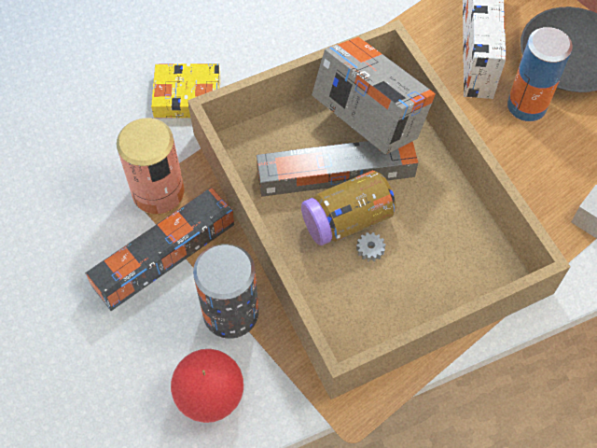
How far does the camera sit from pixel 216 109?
115.0 cm

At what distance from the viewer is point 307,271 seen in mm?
1096

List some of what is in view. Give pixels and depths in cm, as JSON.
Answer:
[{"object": "jar", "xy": [349, 207], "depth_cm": 107.0}, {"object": "can", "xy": [538, 74], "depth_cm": 111.4}]

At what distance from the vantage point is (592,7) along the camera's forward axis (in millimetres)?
1593

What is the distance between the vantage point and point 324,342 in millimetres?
976

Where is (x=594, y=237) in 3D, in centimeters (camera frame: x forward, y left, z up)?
(112.2, -36.7, -1.7)

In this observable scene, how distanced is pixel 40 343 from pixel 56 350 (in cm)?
2.2

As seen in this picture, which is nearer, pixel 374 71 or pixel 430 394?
pixel 374 71

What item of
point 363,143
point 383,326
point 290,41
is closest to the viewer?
point 383,326

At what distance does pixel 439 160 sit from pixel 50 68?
1.788ft

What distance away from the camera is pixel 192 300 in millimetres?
1083

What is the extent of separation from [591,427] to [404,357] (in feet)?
3.217

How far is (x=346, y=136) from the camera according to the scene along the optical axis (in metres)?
1.189

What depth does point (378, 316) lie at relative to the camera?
42.05 inches

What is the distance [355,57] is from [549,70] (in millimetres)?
237

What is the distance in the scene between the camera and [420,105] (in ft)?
3.569

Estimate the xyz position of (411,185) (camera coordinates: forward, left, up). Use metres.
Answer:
(1.154, -0.144, 0.049)
